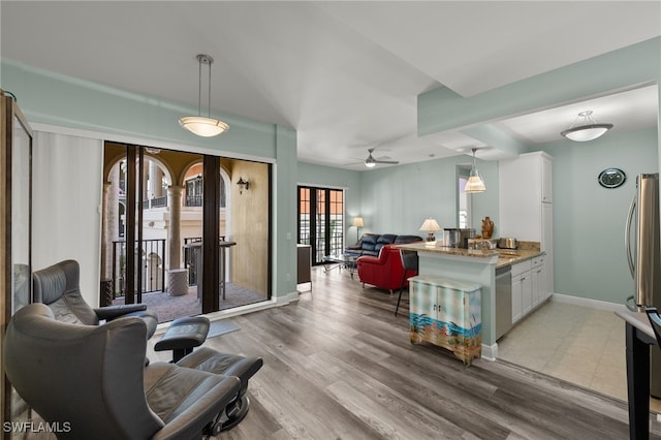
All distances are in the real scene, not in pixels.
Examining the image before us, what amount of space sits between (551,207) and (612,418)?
374cm

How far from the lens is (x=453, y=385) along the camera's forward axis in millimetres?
2320

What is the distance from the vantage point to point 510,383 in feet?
7.74

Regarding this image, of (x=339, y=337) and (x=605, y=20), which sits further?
(x=339, y=337)

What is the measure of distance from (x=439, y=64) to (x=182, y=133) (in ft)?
10.6

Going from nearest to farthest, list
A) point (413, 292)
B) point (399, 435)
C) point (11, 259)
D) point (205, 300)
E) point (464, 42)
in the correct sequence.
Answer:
point (11, 259)
point (399, 435)
point (464, 42)
point (413, 292)
point (205, 300)

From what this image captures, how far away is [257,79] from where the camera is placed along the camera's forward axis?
303cm

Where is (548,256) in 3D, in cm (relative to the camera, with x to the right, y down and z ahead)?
(370, 62, 462)

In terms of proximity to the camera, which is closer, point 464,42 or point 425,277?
point 464,42

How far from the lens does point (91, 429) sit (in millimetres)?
960

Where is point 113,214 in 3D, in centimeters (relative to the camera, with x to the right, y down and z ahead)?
(-284, -7, 356)

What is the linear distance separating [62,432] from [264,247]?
3.67 meters

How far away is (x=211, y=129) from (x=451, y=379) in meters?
3.29

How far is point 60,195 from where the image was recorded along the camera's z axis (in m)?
2.90

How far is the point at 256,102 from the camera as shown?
12.0 feet

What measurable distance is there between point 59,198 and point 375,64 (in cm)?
358

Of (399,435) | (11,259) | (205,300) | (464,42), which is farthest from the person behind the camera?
(205,300)

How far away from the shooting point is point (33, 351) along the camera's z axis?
0.95 meters

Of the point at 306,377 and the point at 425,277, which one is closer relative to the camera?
the point at 306,377

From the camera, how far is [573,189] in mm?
4625

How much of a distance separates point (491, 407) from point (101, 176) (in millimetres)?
4429

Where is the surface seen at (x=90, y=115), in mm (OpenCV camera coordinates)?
(-2701, -1179, 3066)

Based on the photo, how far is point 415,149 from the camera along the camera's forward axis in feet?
20.2
